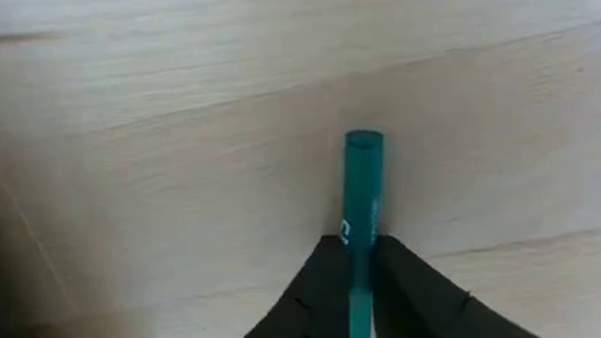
the point at column 364, row 52 z-depth ... 9 centimetres
lens-to-point at column 285, row 108 distance ... 9 centimetres
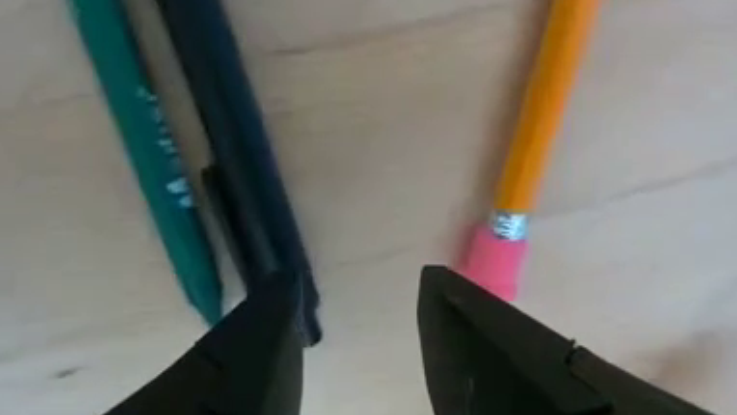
the point at column 174, row 33 z-depth ... 10 centimetres
lens-to-point at column 419, row 45 distance ... 11 centimetres
